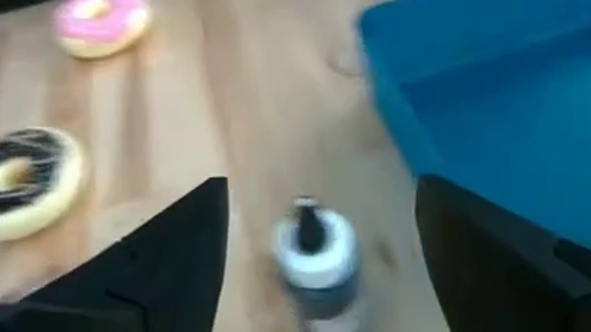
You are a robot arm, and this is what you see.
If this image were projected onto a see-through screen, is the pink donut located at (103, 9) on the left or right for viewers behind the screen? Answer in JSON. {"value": "right"}
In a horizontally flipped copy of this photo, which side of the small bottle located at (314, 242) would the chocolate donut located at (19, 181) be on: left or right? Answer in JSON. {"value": "right"}
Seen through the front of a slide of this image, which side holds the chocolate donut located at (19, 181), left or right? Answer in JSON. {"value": "left"}
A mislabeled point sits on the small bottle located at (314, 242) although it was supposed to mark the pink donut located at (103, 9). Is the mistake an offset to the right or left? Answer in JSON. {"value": "right"}
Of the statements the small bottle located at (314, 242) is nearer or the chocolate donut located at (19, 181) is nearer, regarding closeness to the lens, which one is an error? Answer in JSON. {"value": "the chocolate donut is nearer"}
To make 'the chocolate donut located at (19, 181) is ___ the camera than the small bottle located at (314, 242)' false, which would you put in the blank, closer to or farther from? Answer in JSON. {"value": "closer to"}
